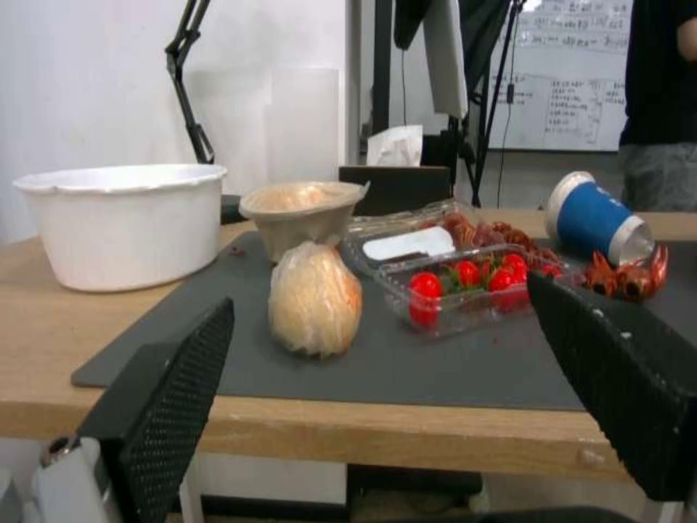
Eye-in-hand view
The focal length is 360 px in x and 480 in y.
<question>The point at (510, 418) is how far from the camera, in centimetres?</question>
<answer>22.2 cm</answer>
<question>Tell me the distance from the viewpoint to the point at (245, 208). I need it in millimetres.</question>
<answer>423 mm</answer>
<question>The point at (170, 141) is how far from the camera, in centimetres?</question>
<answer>84.2 cm</answer>
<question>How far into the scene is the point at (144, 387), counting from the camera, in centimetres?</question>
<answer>7.8 cm</answer>
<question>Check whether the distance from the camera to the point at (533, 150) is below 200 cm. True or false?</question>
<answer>false</answer>
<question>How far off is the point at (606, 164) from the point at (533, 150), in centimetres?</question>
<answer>61.2 cm</answer>
